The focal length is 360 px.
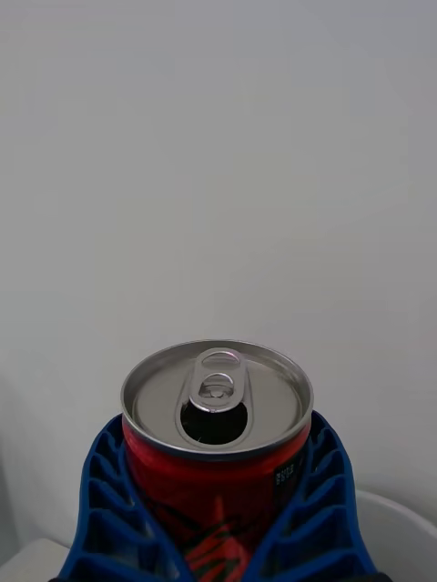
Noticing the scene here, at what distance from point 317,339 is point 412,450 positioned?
0.317 ft

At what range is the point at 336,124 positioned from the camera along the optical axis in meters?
0.20

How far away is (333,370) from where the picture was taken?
0.806 feet

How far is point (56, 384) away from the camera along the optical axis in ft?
1.46

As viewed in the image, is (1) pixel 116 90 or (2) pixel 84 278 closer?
(1) pixel 116 90

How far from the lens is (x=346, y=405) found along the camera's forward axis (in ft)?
0.82

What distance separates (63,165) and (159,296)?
0.15 metres

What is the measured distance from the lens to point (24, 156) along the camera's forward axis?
1.109 feet

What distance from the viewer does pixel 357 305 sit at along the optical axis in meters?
0.22

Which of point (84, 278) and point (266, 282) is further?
point (84, 278)

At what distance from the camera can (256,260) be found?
0.25 meters

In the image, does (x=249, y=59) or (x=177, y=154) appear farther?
(x=177, y=154)

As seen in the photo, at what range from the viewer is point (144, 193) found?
11.08 inches

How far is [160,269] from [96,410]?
8.72 inches

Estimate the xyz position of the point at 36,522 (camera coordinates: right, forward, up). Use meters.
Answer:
(-0.348, 0.682, -0.446)

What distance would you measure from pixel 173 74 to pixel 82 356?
0.969ft

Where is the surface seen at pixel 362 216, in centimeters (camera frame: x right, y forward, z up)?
(8.6, 20.9, 4.4)
